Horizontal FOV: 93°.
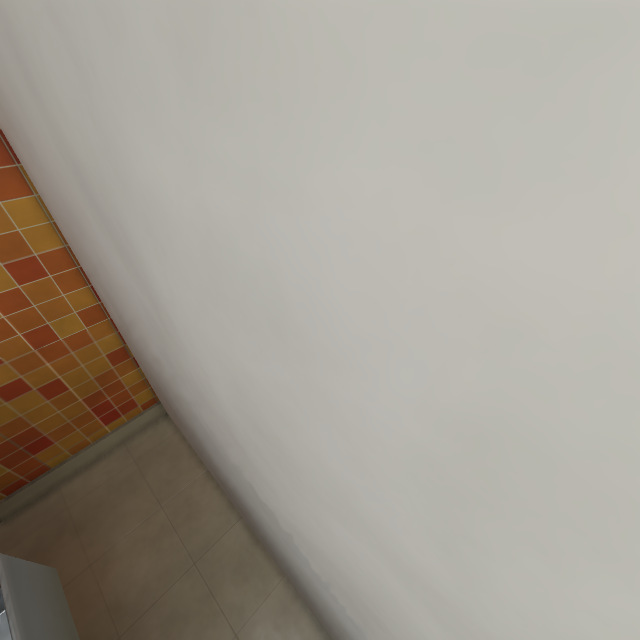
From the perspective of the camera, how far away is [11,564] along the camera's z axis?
58.7 centimetres

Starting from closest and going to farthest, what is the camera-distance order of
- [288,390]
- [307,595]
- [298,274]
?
[298,274] < [288,390] < [307,595]

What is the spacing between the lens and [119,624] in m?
1.22

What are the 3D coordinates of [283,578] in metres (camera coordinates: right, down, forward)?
(-0.163, 1.156, 1.349)

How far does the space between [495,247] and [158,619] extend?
184.1 centimetres

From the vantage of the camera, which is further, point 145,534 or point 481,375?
point 145,534

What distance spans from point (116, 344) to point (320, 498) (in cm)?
145.3

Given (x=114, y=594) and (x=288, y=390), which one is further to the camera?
(x=114, y=594)

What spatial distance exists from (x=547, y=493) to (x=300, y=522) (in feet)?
1.53

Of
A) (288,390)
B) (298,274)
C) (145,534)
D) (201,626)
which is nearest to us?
(298,274)

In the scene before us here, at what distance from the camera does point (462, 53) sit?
69 mm

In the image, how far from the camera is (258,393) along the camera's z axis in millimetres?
307

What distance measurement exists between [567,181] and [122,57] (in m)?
0.24

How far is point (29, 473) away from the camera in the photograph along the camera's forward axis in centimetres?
143.8

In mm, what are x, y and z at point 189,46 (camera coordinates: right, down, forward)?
(-57, -120, 132)

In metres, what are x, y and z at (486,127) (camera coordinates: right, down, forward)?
(0.040, -0.046, 0.072)

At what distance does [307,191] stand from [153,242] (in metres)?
0.26

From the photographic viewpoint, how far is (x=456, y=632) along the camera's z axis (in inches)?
9.35

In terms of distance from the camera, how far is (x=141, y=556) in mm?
1377

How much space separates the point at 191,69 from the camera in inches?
5.47

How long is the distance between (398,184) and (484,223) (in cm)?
2.9

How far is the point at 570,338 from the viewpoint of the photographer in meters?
0.08
